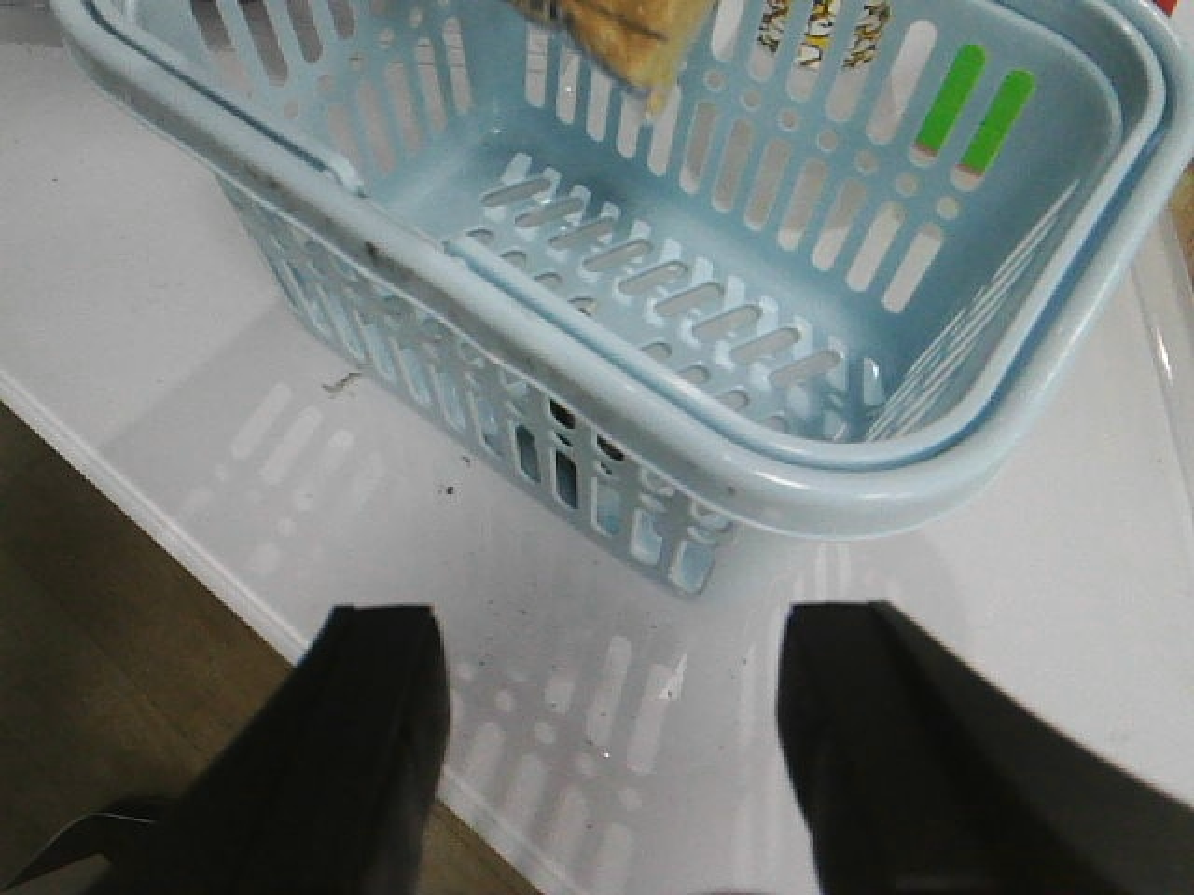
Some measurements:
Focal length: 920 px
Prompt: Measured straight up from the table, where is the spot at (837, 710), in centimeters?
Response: It's 27.9 cm up.

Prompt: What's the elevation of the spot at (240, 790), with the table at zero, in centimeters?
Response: It's 28.4 cm up.

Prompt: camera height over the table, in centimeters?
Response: The camera is at 37.1 cm.

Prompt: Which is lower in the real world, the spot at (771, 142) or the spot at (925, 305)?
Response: It's the spot at (925, 305).

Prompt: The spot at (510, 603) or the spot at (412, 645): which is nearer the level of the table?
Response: It's the spot at (510, 603).

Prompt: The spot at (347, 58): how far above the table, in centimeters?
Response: Its height is 9.6 cm.

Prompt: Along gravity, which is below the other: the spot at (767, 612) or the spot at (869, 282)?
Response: It's the spot at (767, 612).

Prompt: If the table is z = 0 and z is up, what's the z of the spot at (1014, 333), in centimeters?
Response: Its height is 18.7 cm.

